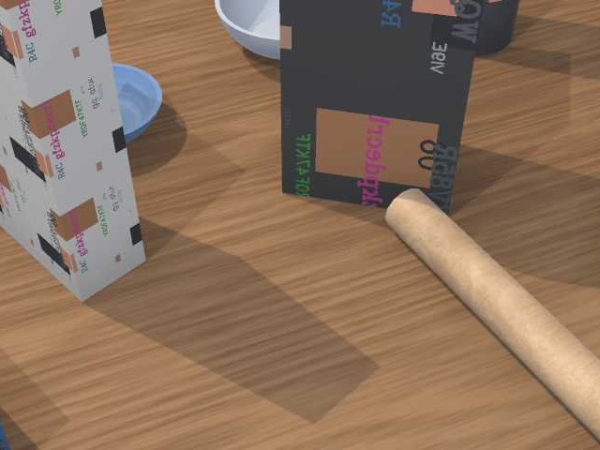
How far does pixel (305, 232) lie from the point of view of this shot, in inches? -> ~18.8 inches
Which has the larger distance to the camera, pixel (421, 19) or pixel (319, 150)? -> pixel (319, 150)
How far is pixel (56, 23) from me, looking through this camera, in inches? -> ~13.5 inches
depth of pixel (83, 70)
Give it in inches. -> ~14.4 inches
Could you check which is nearer to the camera, pixel (279, 317) or pixel (209, 175)? -> pixel (279, 317)
